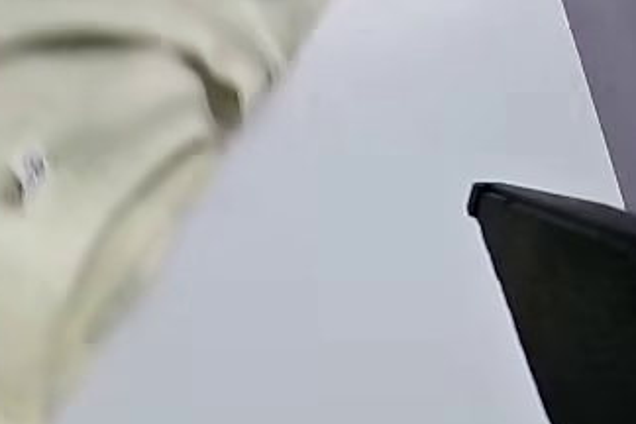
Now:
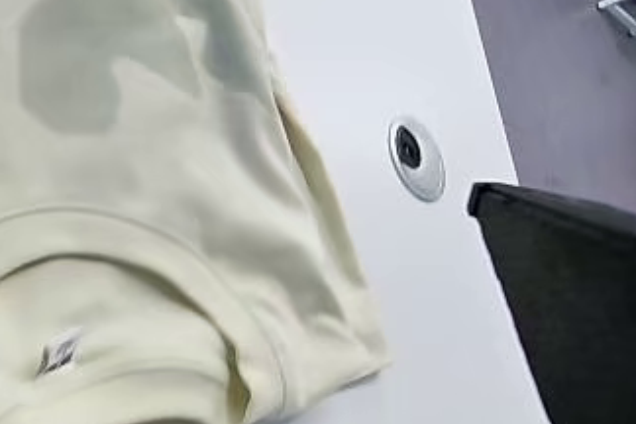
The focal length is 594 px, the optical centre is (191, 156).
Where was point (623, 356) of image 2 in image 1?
on the gripper
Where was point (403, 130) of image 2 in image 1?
out of view
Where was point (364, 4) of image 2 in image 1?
out of view
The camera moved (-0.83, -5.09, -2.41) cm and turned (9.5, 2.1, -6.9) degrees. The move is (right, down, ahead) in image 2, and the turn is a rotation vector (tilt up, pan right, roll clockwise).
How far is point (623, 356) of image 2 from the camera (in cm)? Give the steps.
Match in image 1: it moves with the camera, so can't triangulate
Depth ~ 6.4 cm
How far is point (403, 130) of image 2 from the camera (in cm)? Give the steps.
Match in image 1: out of view, so can't triangulate
Depth ~ 38.8 cm
